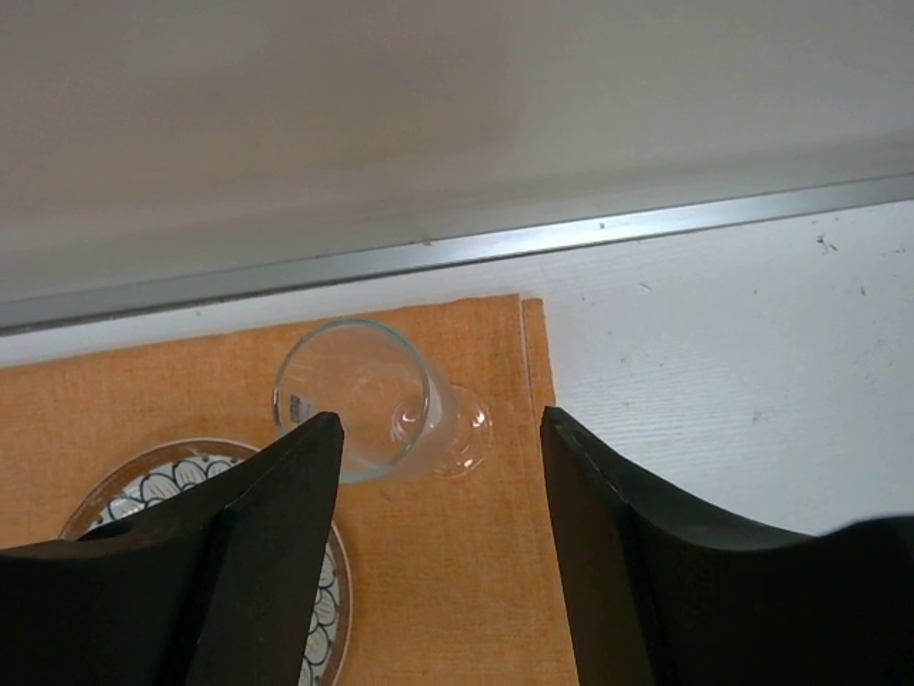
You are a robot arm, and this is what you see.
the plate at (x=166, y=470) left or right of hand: left
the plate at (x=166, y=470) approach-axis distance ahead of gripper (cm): 10
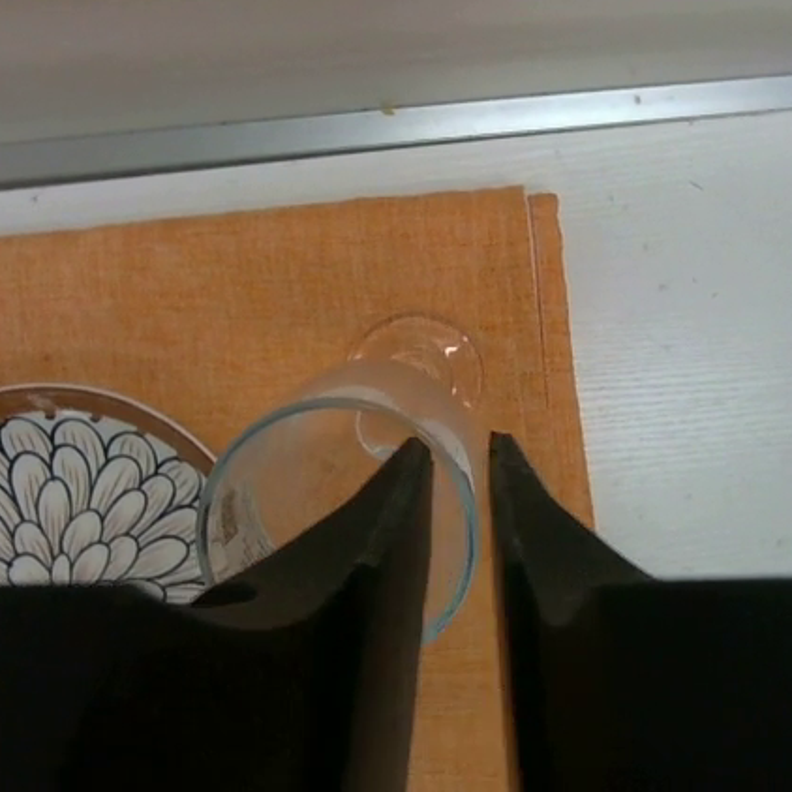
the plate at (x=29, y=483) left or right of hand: left
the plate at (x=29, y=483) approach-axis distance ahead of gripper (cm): 9
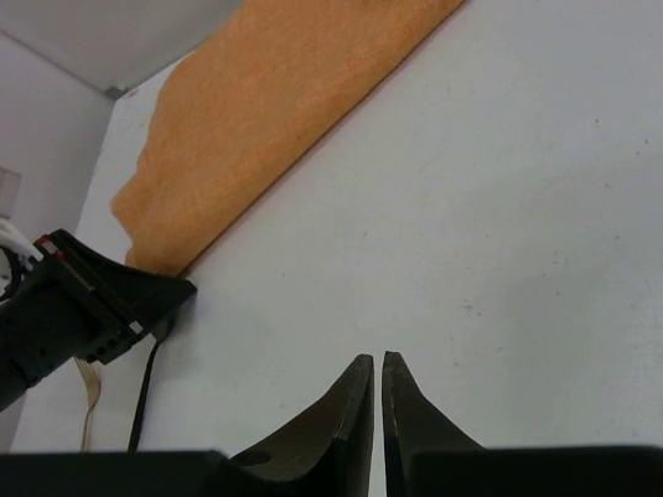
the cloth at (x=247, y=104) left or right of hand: left
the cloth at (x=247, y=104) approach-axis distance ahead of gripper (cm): 36
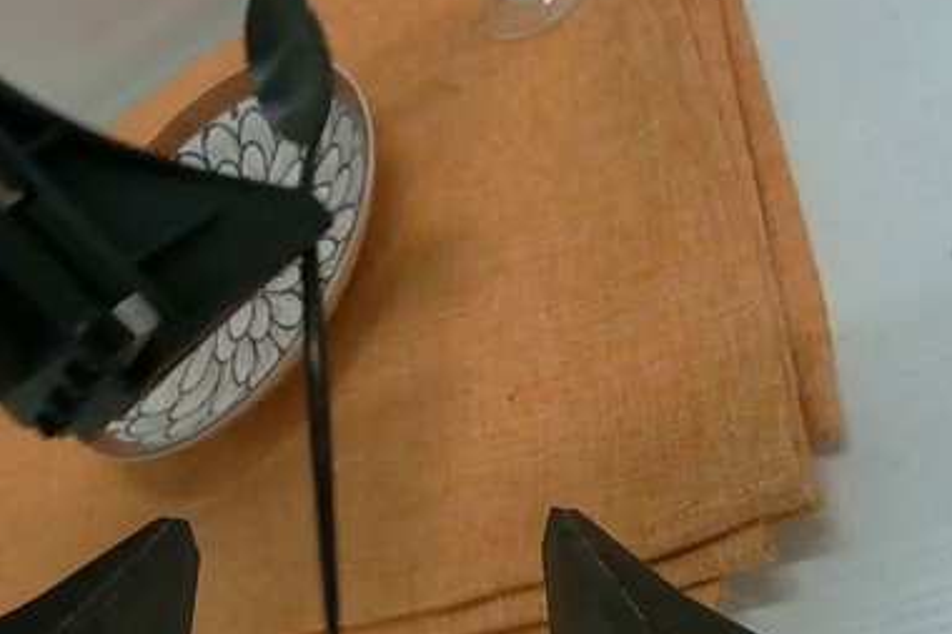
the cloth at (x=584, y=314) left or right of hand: right
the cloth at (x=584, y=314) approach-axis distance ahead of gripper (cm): 16
